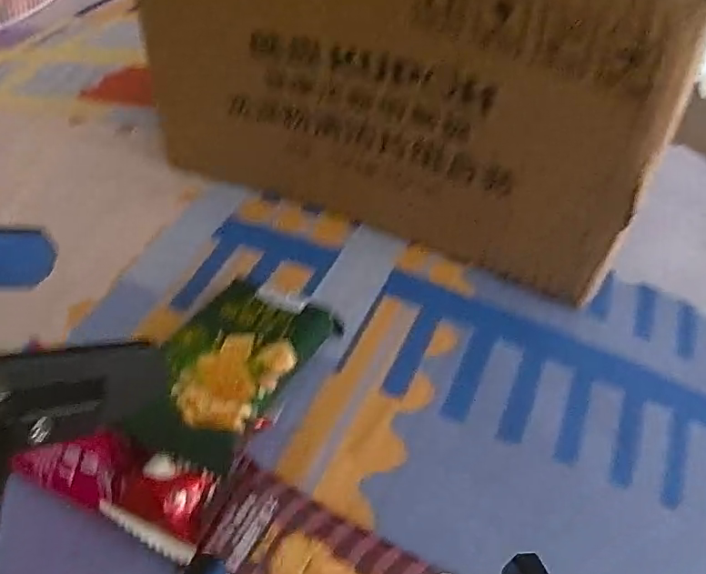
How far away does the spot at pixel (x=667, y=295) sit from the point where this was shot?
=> ~0.252 metres
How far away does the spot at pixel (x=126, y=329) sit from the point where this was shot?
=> ~0.225 metres
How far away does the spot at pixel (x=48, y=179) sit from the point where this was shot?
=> ~0.307 metres
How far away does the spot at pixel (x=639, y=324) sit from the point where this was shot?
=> ~0.237 metres
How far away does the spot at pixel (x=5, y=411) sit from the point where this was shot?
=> ~0.078 metres
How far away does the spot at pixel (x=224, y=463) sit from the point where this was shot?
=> ~0.157 metres
